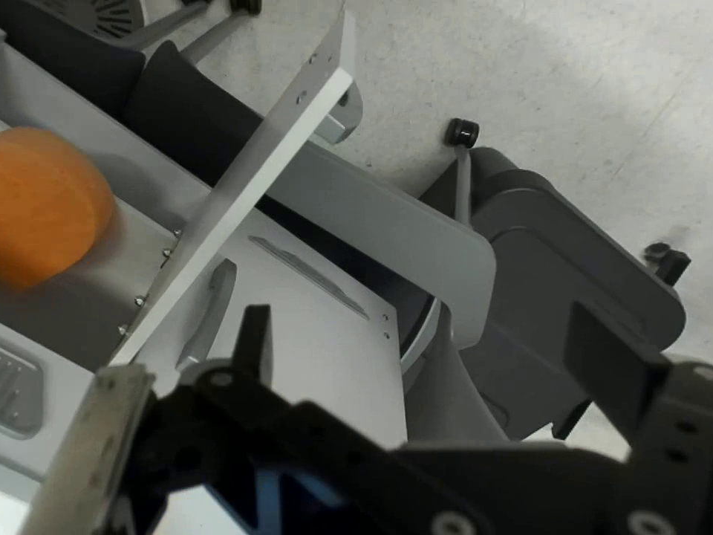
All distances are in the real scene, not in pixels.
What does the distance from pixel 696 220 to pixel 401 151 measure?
60.8 cm

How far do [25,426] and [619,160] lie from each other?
108.0 centimetres

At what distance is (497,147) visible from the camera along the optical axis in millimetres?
1055

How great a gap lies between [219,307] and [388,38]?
2.421 feet

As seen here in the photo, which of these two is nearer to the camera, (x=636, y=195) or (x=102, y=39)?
(x=102, y=39)

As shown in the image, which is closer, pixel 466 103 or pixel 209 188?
pixel 209 188

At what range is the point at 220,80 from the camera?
39.27 inches

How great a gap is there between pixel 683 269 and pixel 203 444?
124.2 centimetres

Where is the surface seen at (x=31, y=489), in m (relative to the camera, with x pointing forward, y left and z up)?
(0.250, 0.154, -0.105)

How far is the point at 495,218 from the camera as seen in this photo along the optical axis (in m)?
0.796

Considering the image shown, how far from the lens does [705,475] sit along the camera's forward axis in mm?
80

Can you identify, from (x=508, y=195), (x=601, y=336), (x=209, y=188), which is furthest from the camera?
(x=508, y=195)

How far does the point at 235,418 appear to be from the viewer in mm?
99

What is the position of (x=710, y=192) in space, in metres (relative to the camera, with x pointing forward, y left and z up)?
(1.100, -0.683, 0.145)

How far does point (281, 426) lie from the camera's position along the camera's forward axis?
0.302ft

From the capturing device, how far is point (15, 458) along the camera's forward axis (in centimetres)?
25.4

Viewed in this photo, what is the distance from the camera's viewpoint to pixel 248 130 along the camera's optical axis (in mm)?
572

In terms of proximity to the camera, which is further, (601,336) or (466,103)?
(466,103)

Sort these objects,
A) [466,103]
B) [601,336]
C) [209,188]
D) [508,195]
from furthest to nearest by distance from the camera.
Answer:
[466,103]
[508,195]
[209,188]
[601,336]

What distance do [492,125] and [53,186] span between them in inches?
32.30

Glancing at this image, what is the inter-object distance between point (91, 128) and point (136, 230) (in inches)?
5.59

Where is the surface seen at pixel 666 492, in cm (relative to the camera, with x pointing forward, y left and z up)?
(7.7, -4.2, -3.1)

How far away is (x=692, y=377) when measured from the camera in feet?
0.376
